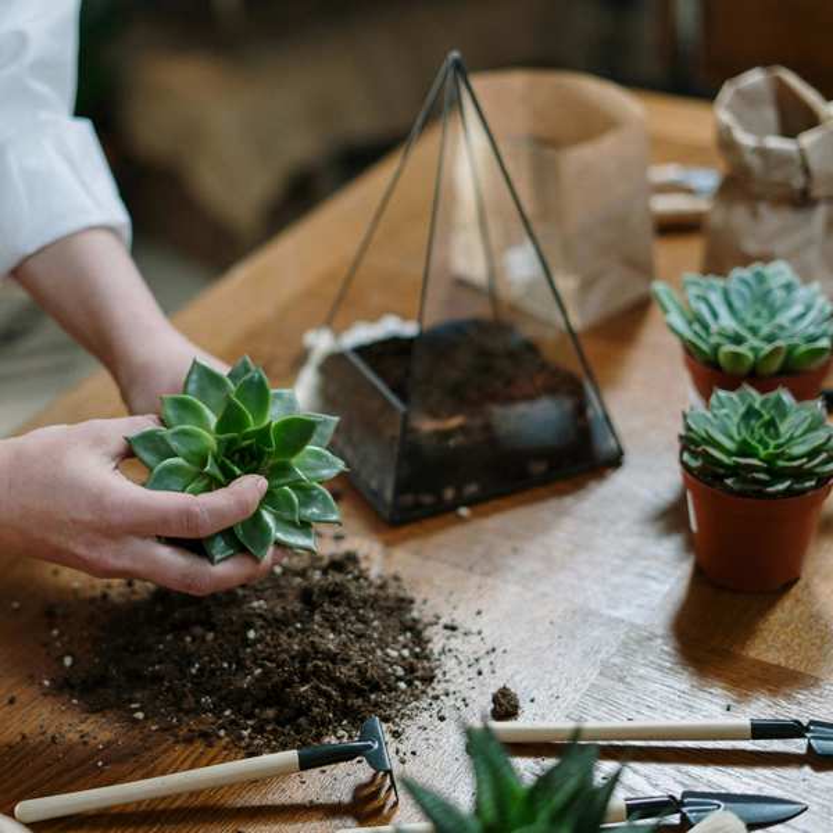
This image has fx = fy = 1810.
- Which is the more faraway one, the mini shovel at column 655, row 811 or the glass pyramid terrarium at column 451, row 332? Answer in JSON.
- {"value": "glass pyramid terrarium"}
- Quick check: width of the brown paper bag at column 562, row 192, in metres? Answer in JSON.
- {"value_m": 0.159}
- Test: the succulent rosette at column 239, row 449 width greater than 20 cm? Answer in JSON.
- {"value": false}
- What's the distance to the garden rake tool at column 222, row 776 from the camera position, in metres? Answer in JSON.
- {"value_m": 0.791}
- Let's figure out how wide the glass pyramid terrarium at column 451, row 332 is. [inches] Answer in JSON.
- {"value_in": 5.6}
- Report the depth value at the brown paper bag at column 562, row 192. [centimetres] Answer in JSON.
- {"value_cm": 109.2}
